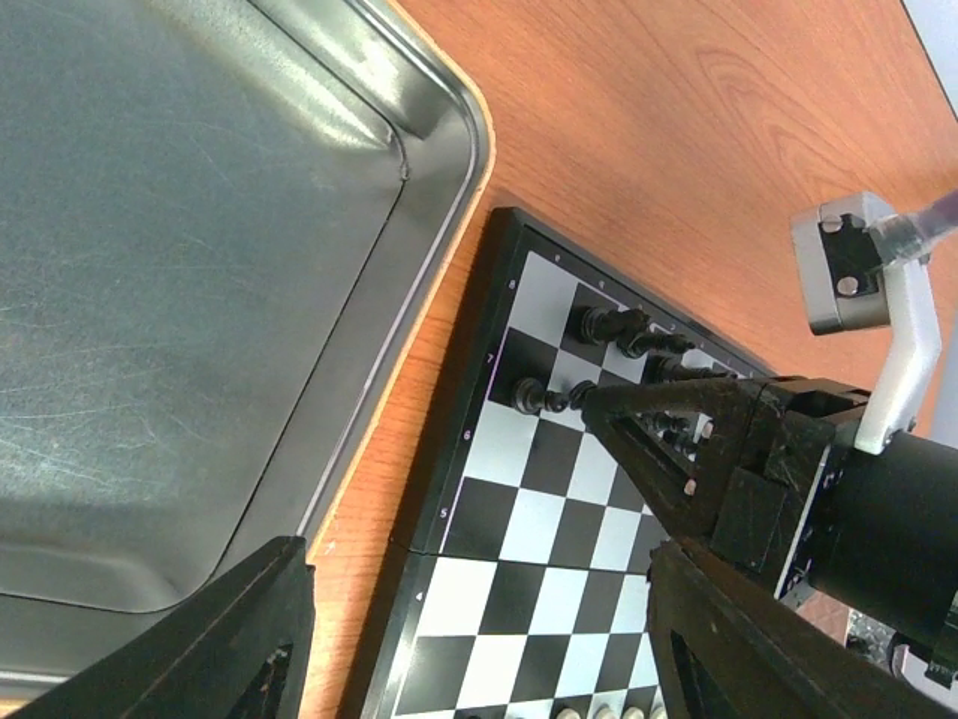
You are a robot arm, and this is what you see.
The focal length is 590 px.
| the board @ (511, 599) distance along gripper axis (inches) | 4.7 |
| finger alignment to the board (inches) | right: 0.5, down: 5.2 |
